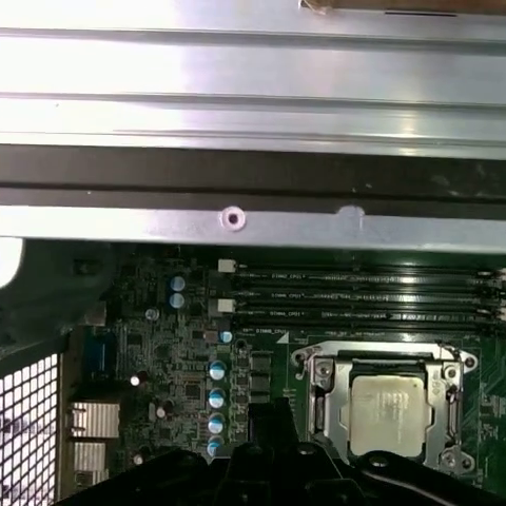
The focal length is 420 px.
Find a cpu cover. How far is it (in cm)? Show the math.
Position in the image: (324, 405)
Edge pixels: (307, 403), (461, 408)
Span in pixels = √((461 - 307)² + (408 - 403)²) = 154 px
True span ≈ 8.3 cm
Distance from the camera = focal length × true span / span in pixels = 420 × 8.3 / 154 = 22.6 cm
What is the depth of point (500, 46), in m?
0.255
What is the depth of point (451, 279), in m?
0.228
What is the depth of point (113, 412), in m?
0.200
